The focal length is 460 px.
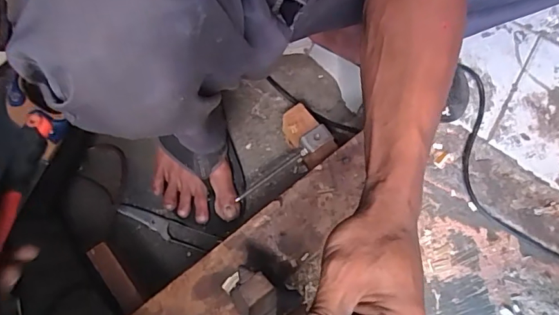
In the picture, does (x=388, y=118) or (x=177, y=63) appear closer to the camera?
(x=177, y=63)

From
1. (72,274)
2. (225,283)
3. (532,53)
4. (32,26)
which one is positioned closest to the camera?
(32,26)

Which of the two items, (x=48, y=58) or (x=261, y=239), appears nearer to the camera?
(x=48, y=58)

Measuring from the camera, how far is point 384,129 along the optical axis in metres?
0.339

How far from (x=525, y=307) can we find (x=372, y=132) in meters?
0.426

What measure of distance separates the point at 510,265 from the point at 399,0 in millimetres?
437

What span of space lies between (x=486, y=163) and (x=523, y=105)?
0.107 m

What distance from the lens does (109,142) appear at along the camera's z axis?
26.37 inches

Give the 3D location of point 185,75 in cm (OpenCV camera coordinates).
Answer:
(-5.4, -4.7, 26.6)

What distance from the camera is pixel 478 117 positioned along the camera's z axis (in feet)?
2.189

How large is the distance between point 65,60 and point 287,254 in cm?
34.4

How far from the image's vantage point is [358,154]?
554 mm

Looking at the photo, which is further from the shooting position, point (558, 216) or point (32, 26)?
point (558, 216)

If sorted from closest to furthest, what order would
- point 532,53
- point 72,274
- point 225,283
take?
point 225,283, point 72,274, point 532,53

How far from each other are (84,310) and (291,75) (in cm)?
43.8

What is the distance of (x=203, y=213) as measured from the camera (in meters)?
0.626

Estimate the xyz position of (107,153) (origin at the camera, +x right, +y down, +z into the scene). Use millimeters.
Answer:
(-246, -5, 663)

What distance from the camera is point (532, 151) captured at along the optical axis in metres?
0.656

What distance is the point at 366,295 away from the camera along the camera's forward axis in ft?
0.903

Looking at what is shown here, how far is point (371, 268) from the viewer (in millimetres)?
274

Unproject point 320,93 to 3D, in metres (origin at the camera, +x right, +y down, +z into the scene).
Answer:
(0.062, -0.097, 0.696)

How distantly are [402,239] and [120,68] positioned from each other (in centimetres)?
19.3

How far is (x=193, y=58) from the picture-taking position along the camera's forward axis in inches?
10.36
